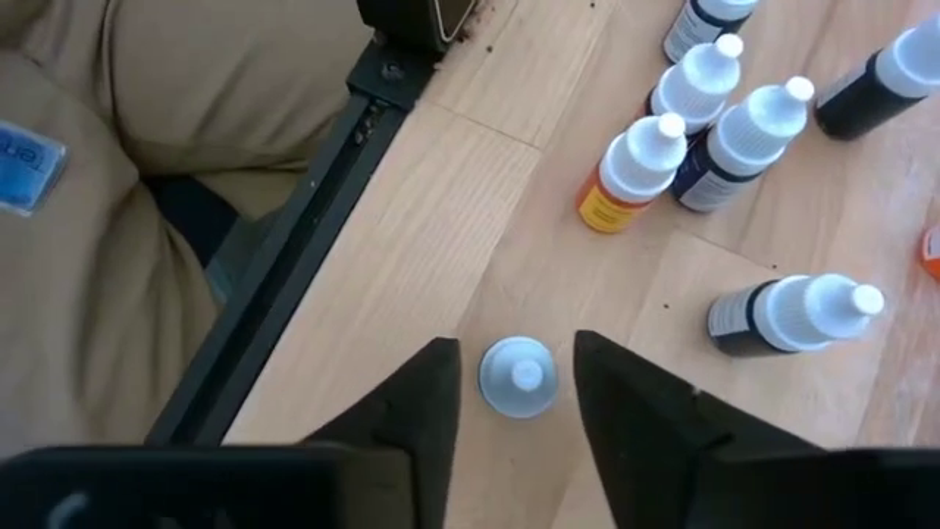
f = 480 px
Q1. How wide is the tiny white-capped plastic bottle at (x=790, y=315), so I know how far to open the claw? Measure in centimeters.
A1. A grasp on the tiny white-capped plastic bottle at (x=790, y=315) requires a jaw opening of about 1.8 cm.

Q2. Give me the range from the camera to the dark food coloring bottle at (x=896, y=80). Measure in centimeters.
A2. From the viewpoint of this photo, the dark food coloring bottle at (x=896, y=80) is 13.0 cm away.

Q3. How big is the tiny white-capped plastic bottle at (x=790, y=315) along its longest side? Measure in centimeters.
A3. Tip to tip, the tiny white-capped plastic bottle at (x=790, y=315) measures about 4.5 cm.

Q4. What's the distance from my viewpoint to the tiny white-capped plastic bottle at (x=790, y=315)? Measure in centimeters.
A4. From the viewpoint of this photo, the tiny white-capped plastic bottle at (x=790, y=315) is 10.7 cm away.

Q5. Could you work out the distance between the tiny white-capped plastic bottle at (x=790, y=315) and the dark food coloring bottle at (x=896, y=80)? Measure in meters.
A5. The vector from the tiny white-capped plastic bottle at (x=790, y=315) to the dark food coloring bottle at (x=896, y=80) has a length of 0.079 m.

